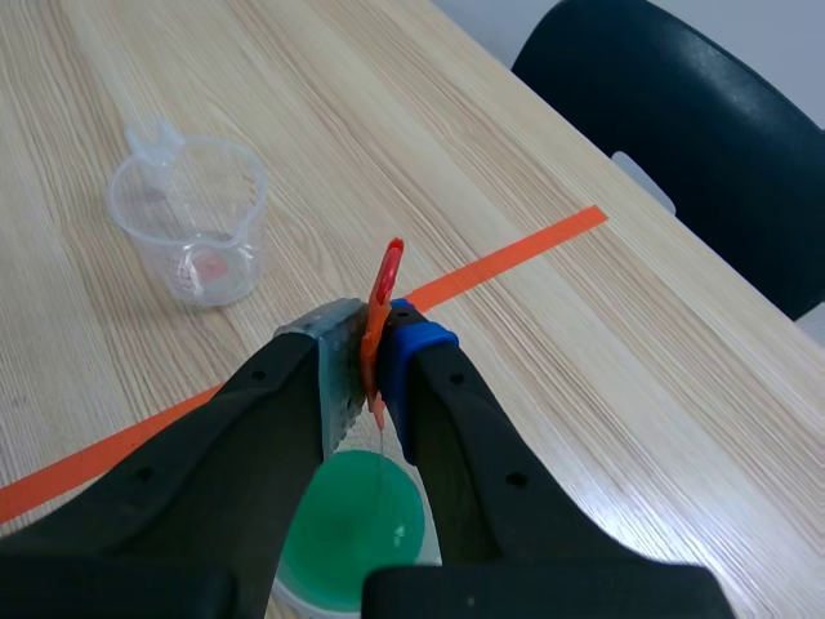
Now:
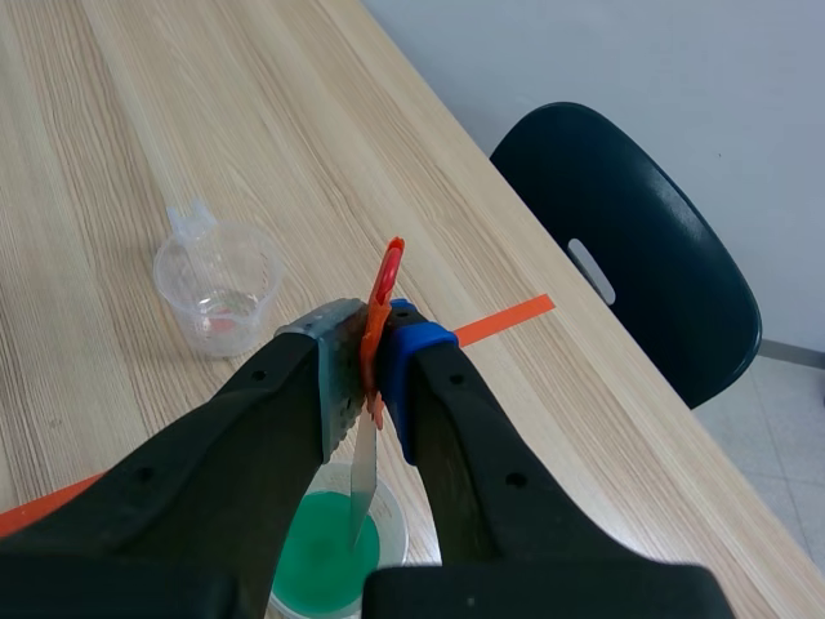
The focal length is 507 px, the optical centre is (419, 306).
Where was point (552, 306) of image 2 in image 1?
[605, 218]
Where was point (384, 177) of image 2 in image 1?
[389, 98]
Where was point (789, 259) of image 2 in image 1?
out of view
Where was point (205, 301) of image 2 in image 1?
[188, 245]
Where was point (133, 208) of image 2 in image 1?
[102, 156]
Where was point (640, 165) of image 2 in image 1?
[691, 46]
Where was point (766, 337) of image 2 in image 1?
out of view
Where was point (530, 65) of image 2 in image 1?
out of view
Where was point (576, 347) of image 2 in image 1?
[641, 262]
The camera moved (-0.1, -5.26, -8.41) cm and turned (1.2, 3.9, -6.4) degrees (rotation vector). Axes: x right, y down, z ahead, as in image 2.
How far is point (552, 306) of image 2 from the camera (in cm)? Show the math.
Match in image 1: (605, 218)
Lens distortion: small
Corrected for the turn = (605, 218) rotated by (-1.2, -3.9, 6.4) degrees = (574, 250)
Shift in y = 250 − 306 = -56 px
Pixels from centre = 250 − 306 = -56 px
Depth = (focal length × move down − pixels from centre × move ahead) / shift = (507 × (-5.26) − (-56) × (-8.41)) / (-56) = (-2666.82 − 470.96) / (-56) = -3137.78 / (-56) = 56.0 cm
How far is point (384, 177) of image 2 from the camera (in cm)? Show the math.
Match in image 1: (389, 98)
Lens distortion: small
Corrected for the turn = (389, 98) rotated by (-1.2, -3.9, 6.4) degrees = (377, 105)
Shift in y = 105 − 177 = -72 px
Pixels from centre = 105 − 306 = -201 px
Depth = (focal length × move down − pixels from centre × move ahead) / shift = (507 × (-5.26) − (-201) × (-8.41)) / (-72) = (-2666.82 − 1690.41) / (-72) = -4357.23 / (-72) = 60.5 cm
